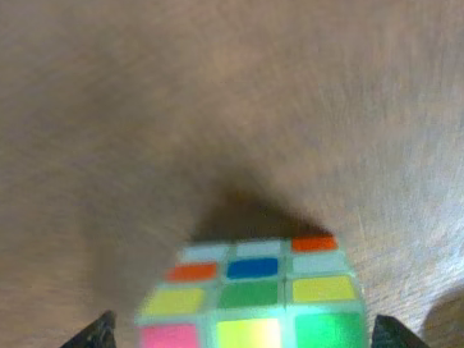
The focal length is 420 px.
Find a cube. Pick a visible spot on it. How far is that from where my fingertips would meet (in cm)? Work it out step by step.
Where the fingertips would meet: at (231, 341), depth ≈ 9.5 cm
Cube: at (173, 320), depth ≈ 9.8 cm
Ahead = object depth − fingertip depth = 9.8 − 9.5 = 0.3 cm
Right of the fingertips ≈ -1.4 cm
Down from the fingertips ≈ -0.4 cm
Total distance = √(ahead² + right² + down²) = √(0.3² + (-1.4)² + (-0.4)²) = 1.5 cm
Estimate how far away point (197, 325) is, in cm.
9.7
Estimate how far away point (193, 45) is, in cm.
14.3
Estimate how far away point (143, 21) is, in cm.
14.4
